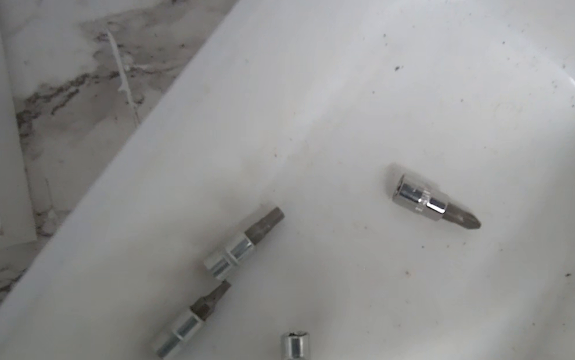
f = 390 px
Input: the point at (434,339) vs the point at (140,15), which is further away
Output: The point at (140,15)
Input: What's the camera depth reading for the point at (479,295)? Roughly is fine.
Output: 15 cm
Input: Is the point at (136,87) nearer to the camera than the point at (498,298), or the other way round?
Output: The point at (498,298)
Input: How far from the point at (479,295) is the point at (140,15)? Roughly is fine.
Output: 17 cm
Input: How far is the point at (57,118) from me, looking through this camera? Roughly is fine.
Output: 17 cm
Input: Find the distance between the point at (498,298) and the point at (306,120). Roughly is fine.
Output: 11 cm
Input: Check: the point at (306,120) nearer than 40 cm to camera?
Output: Yes
